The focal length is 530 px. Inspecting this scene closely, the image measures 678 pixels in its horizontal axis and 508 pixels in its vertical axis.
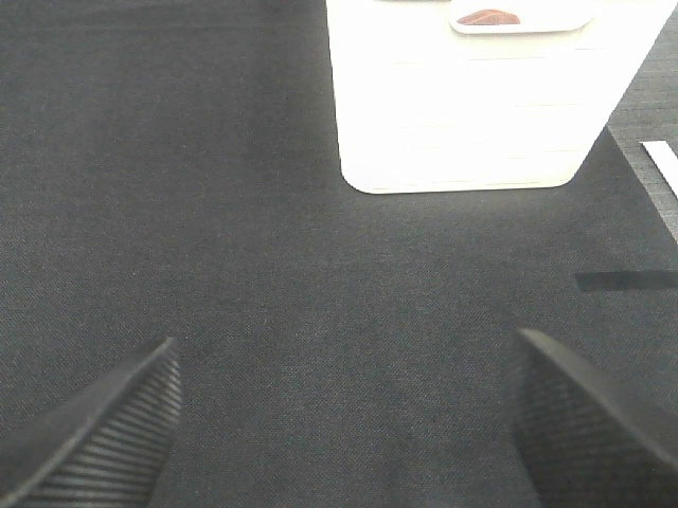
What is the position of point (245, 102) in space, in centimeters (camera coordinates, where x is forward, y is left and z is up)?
(56.8, 10.0, 14.3)

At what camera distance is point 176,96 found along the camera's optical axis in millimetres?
570

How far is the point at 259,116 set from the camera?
0.553 m

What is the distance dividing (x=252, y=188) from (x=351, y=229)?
0.102 m

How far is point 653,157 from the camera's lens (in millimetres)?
528

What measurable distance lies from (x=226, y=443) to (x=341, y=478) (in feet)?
0.255

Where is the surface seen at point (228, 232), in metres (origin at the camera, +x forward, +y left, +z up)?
(0.456, 0.095, 0.003)

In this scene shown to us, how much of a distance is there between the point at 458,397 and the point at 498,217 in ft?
0.578

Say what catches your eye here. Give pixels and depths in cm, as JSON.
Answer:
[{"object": "folded towel", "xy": [486, 16], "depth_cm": 33.4}, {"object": "white strip", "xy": [666, 162], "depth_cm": 52.3}]

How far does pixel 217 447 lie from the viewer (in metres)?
0.345

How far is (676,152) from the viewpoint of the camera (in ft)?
1.736

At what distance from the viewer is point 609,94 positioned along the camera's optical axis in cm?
39.4

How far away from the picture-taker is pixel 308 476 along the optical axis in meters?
0.335

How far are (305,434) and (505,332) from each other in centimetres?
16.7

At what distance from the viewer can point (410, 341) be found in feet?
1.296

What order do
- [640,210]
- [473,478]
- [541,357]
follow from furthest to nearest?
[640,210], [473,478], [541,357]

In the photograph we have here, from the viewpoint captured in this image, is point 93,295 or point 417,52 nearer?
point 417,52

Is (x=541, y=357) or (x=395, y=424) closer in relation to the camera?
(x=541, y=357)
